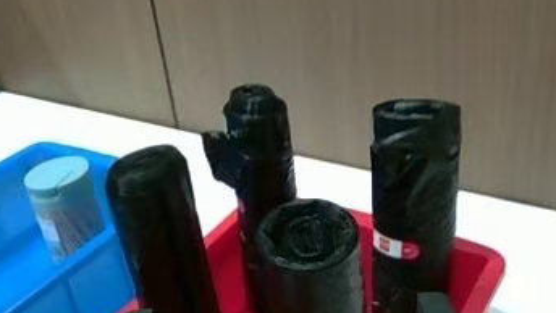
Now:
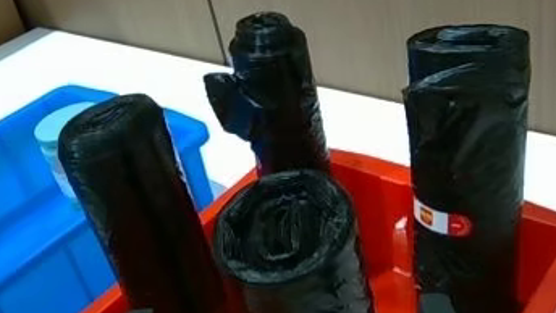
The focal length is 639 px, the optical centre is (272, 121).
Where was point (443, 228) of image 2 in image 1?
[397, 253]
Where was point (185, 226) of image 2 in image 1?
[197, 254]
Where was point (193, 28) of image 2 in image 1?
[147, 93]
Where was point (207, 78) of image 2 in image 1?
[205, 135]
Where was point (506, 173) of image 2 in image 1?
[445, 210]
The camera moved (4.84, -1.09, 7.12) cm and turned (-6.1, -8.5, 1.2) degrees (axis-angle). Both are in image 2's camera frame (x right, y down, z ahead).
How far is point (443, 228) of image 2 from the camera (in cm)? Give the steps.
In image 1: (397, 253)
Lens distortion: small
With the camera's turn undone = (397, 253) rotated by (6.1, 8.5, -1.2) degrees = (498, 183)
Disparity in x = 498 - 443 = 55 px
Pixels from centre = 498 - 272 = 226 px
Depth = (focal length * move right - pixels from centre * move ahead) / disparity = (639 * 4.84 - 226 * 7.12) / 55 = (3092.76 - 1609.12) / 55 = 1483.64 / 55 = 27.0 cm
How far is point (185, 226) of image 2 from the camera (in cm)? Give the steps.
In image 1: (197, 254)
Lens distortion: small
With the camera's turn undone = (197, 254) rotated by (6.1, 8.5, -1.2) degrees = (295, 184)
Disparity in x = 295 - 185 = 110 px
Pixels from centre = 295 - 272 = 23 px
Depth = (focal length * move right - pixels from centre * move ahead) / disparity = (639 * 4.84 - 23 * 7.12) / 110 = (3092.76 - 163.76) / 110 = 2929 / 110 = 26.6 cm
